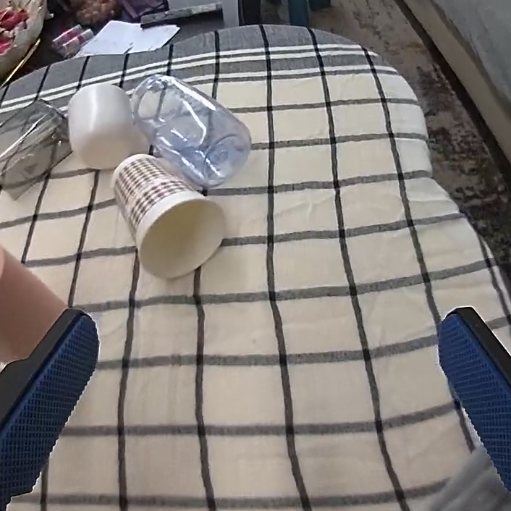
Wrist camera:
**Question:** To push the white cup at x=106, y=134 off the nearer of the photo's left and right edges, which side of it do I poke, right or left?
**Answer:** right

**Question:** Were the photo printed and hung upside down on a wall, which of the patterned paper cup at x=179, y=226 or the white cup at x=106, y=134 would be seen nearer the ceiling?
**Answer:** the patterned paper cup

